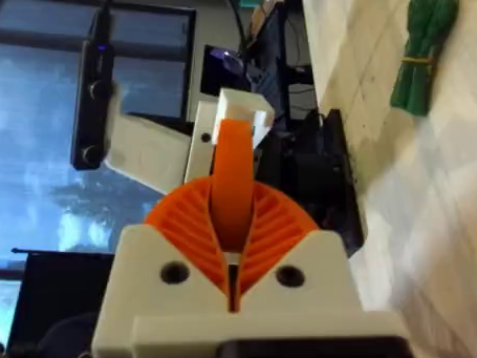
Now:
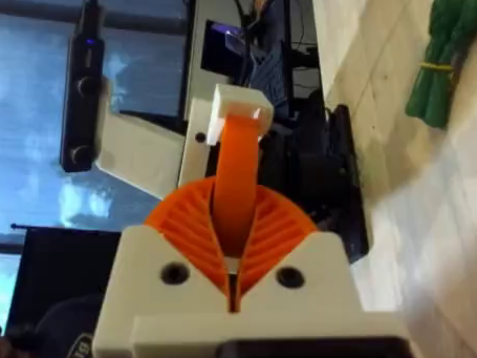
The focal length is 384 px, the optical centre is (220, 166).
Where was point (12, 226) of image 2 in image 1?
[13, 250]
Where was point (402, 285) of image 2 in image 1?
[396, 270]
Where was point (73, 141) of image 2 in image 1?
[84, 141]
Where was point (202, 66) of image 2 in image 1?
[202, 90]
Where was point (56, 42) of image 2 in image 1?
[59, 72]
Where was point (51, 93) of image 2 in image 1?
[54, 120]
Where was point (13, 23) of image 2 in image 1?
[17, 53]
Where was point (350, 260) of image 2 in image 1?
[348, 256]
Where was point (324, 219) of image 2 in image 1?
[321, 219]
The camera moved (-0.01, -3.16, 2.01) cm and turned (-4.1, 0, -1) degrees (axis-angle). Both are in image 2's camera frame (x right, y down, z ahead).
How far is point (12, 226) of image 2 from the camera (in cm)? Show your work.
Same point in image 1: (13, 250)
Lens distortion: small
Without the rotation = (13, 250) rotated by (4.1, 0, 1) degrees = (14, 218)
Disparity in y = 218 − 226 = -8 px, too small to triangulate
Depth ≈ 190.8 cm
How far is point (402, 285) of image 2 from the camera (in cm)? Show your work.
Same point in image 1: (396, 270)
Lens distortion: small
Without the rotation = (396, 270) rotated by (4.1, 0, 1) degrees = (391, 244)
Disparity in y = 244 − 285 = -41 px
Pixels from centre = 244 − 166 = 78 px
Depth = (focal length × move down − pixels from centre × move ahead) ÷ disparity = (384 × (-3.16) − 78 × 2.01) ÷ (-41) = (-1213.44 − 156.78) ÷ (-41) = -1370.22 ÷ (-41) = 33.4 cm
